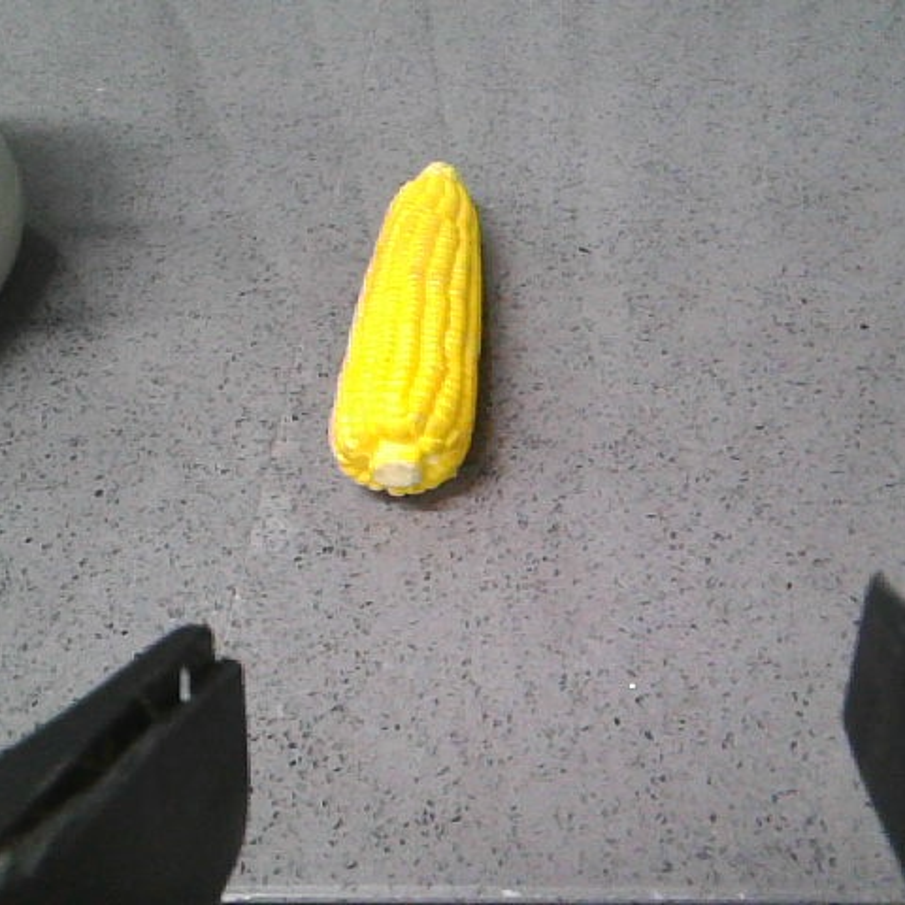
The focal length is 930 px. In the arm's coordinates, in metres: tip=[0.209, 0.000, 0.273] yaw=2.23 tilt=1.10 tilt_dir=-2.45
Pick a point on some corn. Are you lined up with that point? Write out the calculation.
Corn: pixel (408, 376)
Going straight down, the gripper lands: below the image
Gap right in the image ≈ -0.051 m
Gap up in the image ≈ 0.175 m
Image right, in the arm's axes = (cos(yaw), sin(yaw)) = (cos(2.23), sin(2.23)) = (-0.612, 0.790)
Image up, in the arm's axes = (-sin(yaw), cos(yaw)) = (-0.790, -0.612)
Move = gap right × image right + gap up × image up = -0.051 × (-0.612, 0.790) + 0.175 × (-0.790, -0.612) = (-0.107, -0.147) m
Goal = tip + move = (0.209, 0.000) + (-0.107, -0.147) = (0.102, -0.147) m
Distance to move = √((-0.107)² + (-0.147)²) = 0.182 m
Lined up (within 0.02 m)? 0.182 ≥ 0.02, so no
